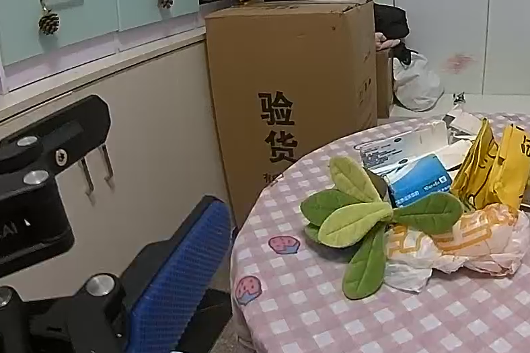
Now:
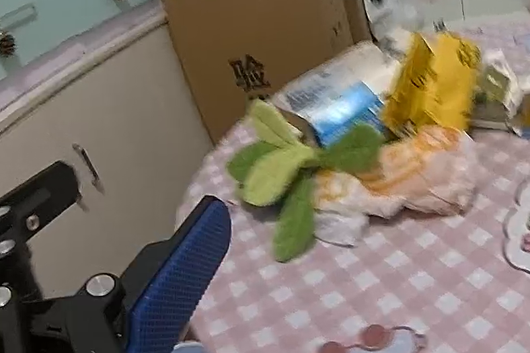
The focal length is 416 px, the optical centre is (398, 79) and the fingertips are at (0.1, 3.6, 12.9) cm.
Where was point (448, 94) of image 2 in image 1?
[511, 178]
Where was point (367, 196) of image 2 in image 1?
[437, 254]
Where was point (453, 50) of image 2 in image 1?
[519, 142]
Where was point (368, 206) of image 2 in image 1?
[436, 262]
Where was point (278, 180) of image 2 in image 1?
[355, 228]
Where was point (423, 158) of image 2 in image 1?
[491, 229]
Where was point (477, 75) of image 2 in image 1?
out of view
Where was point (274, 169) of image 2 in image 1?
[352, 218]
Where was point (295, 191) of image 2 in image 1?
[369, 240]
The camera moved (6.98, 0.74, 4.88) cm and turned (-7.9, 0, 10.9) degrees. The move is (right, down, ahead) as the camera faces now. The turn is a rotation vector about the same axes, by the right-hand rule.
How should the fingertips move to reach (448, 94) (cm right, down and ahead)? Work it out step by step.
Same point in image 1: (511, 178)
Lens distortion: too large to triangulate
Estimated depth ≈ 29.9 cm
Right of the camera = (x - centre x) · depth / focal length = (448 - 398) · 29.9 / 416 = 3.6 cm
Down from the camera = (y - centre y) · depth / focal length = (94 - 79) · 29.9 / 416 = 1.1 cm
From the fingertips = (right, down, depth) - fingertips = (3.6, 1.1, 29.9) - (0.1, 3.6, 12.9) = (3.5, -2.5, 17.0) cm
Between the fingers? no
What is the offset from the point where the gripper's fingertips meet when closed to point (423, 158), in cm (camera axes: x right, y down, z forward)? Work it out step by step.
Same point in image 1: (491, 229)
Lens distortion: too large to triangulate
Estimated depth ≈ 25.7 cm
Right of the camera = (x - centre x) · depth / focal length = (423 - 398) · 25.7 / 416 = 1.5 cm
Down from the camera = (y - centre y) · depth / focal length = (158 - 79) · 25.7 / 416 = 4.9 cm
From the fingertips = (right, down, depth) - fingertips = (1.5, 4.9, 25.7) - (0.1, 3.6, 12.9) = (1.4, 1.3, 12.8) cm
Between the fingers? no
